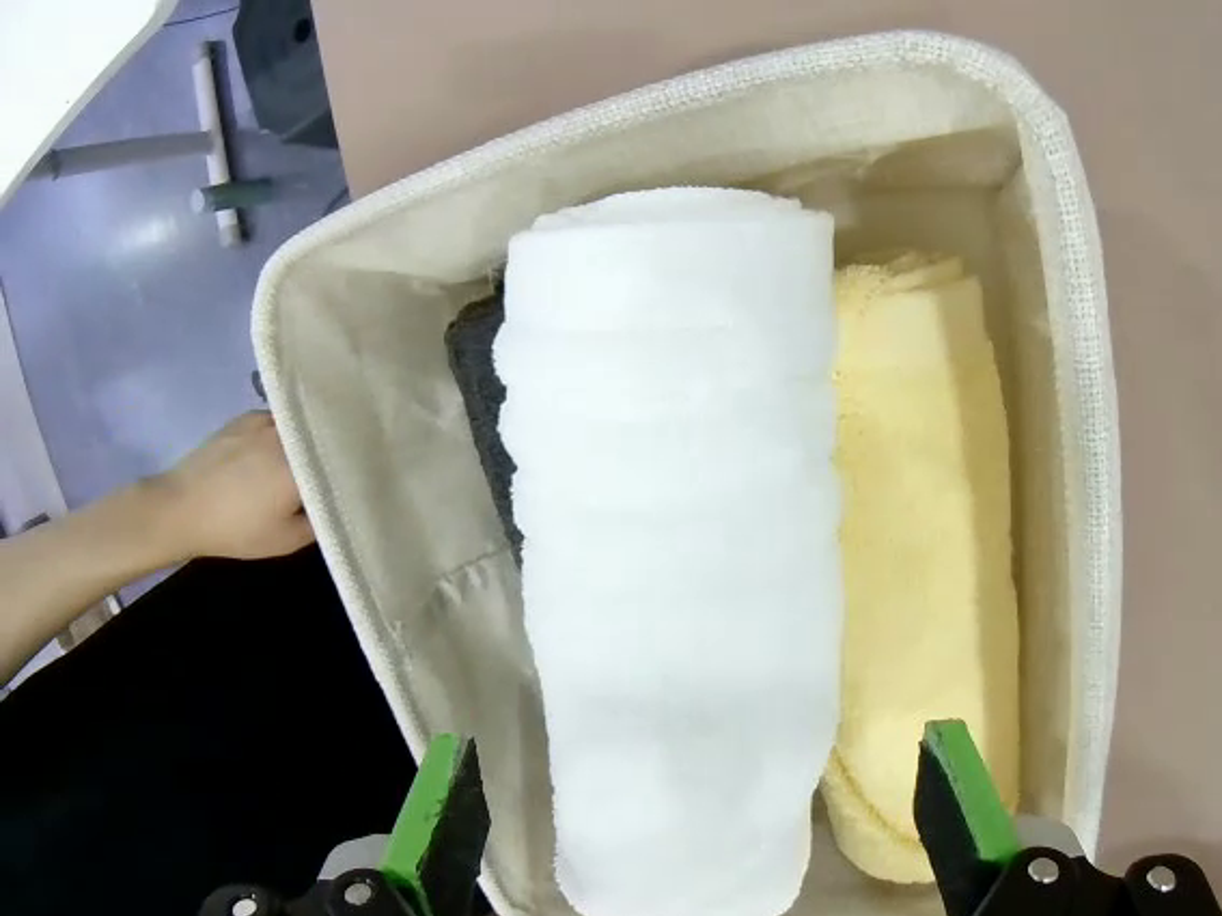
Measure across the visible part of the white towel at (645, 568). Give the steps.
Actual span ≈ 6.7 cm
Edges: (525, 572), (840, 564)
Span in pixels = sqrt((840 - 525)^2 + (572 - 564)^2) = 315 px
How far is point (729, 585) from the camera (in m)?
0.15
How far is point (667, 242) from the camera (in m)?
0.14
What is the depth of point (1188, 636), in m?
0.25
